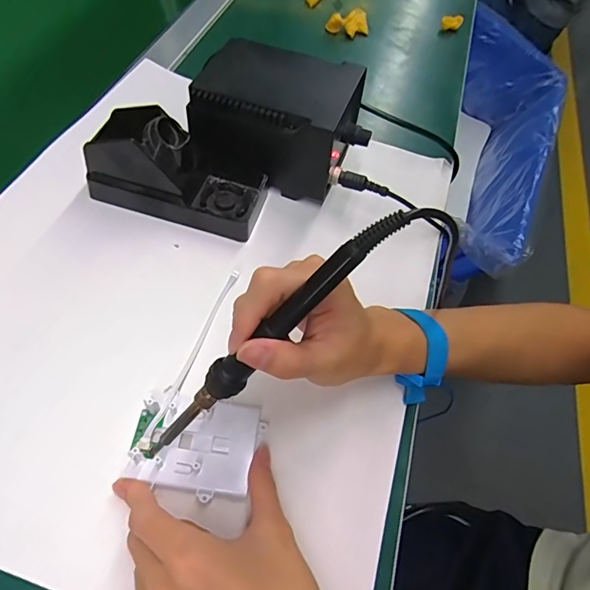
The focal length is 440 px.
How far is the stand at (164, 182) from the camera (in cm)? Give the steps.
Opposite edges: (84, 144), (266, 197)
Real size ≈ 17.3 cm
Size in the image = sqrt((266 - 84)^2 + (197 - 144)^2) = 190 px
Distance from the camera = focal length * real size / size in the image = 440 * 17.3 / 190 = 40.1 cm
